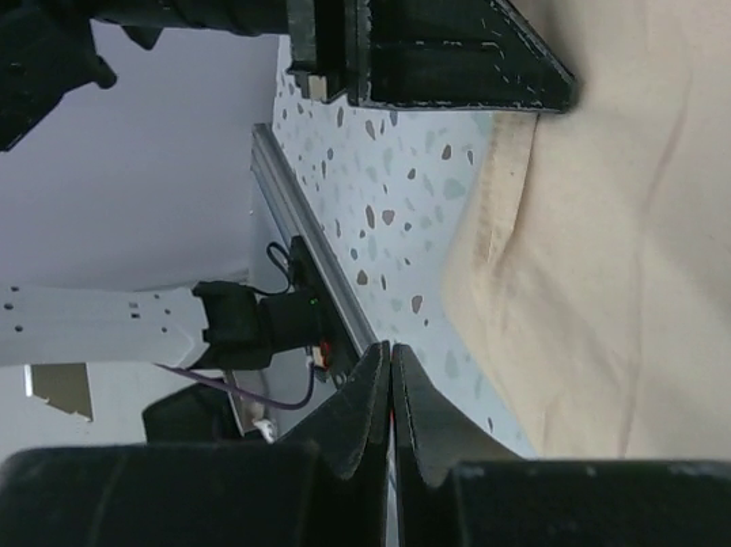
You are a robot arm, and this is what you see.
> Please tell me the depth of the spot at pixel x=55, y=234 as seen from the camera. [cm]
Approximately 75.0 cm.
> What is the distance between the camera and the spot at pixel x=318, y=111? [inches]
Approximately 21.0 in.
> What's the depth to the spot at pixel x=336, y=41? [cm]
Approximately 19.7 cm.
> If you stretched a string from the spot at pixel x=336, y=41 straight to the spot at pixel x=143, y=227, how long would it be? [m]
Approximately 0.681 m.
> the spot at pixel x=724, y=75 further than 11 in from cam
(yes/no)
No.
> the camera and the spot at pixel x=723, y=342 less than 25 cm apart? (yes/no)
Yes.
